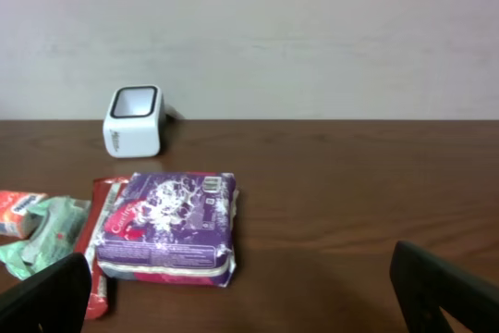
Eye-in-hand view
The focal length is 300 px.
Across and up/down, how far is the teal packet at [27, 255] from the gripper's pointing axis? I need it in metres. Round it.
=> In the tool frame, pointing the fingers straight at the teal packet at [27, 255] calls for a shift of 0.19 metres left and 0.11 metres down.
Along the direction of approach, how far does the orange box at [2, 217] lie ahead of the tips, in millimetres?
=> 204 millimetres from the fingertips.
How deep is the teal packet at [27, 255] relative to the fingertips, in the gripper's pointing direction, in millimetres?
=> Approximately 137 millimetres.
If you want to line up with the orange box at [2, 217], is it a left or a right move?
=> Left for the orange box at [2, 217].
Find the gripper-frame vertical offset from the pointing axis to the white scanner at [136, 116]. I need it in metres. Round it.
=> Shift 0.05 metres down.
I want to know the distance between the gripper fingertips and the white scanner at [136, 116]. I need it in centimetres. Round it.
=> 42 centimetres, roughly.
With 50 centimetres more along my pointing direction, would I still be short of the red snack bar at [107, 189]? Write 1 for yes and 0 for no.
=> 0
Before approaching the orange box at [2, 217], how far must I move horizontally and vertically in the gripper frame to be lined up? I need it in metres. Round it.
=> The in-plane displacement from the gripper axis to the orange box at [2, 217] amounts to 0.26 metres left and 0.12 metres down.
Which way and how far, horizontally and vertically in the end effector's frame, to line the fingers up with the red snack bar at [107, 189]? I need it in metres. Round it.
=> The gripper should go 0.15 metres left and 0.10 metres down.
